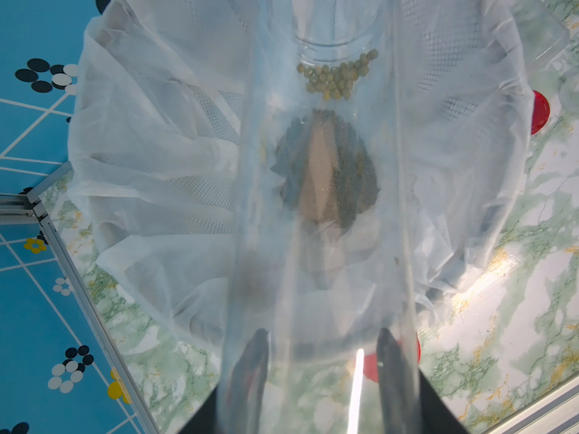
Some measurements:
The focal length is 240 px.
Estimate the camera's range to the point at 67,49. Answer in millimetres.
Roughly 359 millimetres from the viewpoint.
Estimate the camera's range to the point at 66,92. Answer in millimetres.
Roughly 407 millimetres from the viewpoint.
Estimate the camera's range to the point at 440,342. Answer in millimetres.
Roughly 351 millimetres from the viewpoint.
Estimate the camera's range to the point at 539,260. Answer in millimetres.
Roughly 318 millimetres from the viewpoint.
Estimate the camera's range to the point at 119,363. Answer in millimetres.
Roughly 481 millimetres from the viewpoint.
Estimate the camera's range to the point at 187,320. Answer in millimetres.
Roughly 140 millimetres from the viewpoint.
